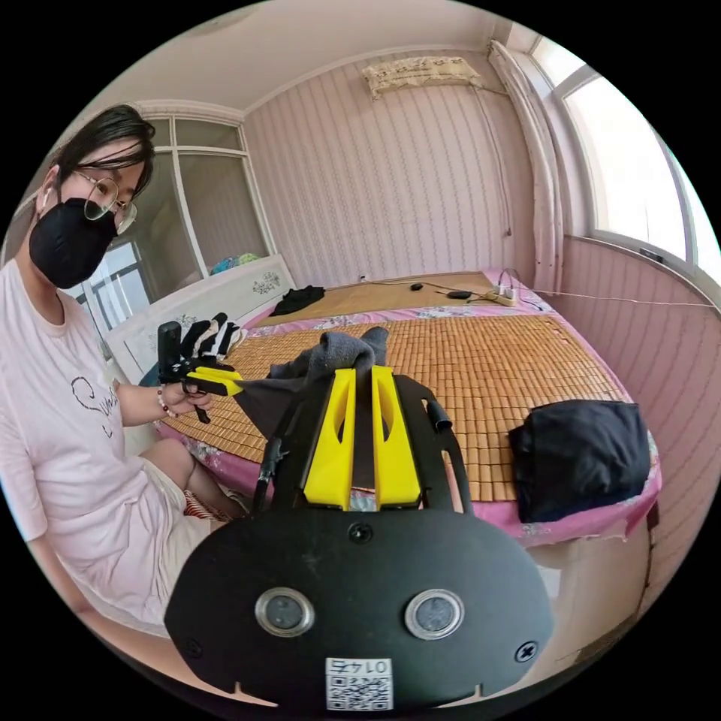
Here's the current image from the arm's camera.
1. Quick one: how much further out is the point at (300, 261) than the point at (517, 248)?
2.4 feet
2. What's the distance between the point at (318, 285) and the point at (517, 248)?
7.2 feet
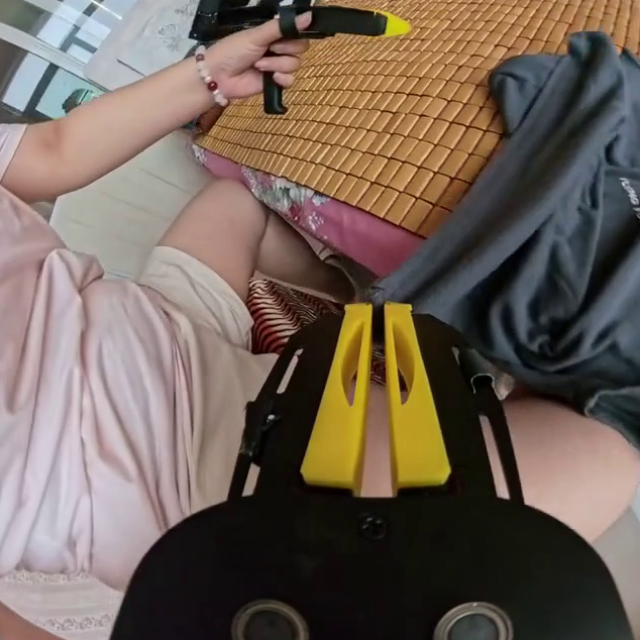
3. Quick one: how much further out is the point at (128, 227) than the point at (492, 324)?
3.4 feet
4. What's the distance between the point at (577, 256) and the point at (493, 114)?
0.7 feet
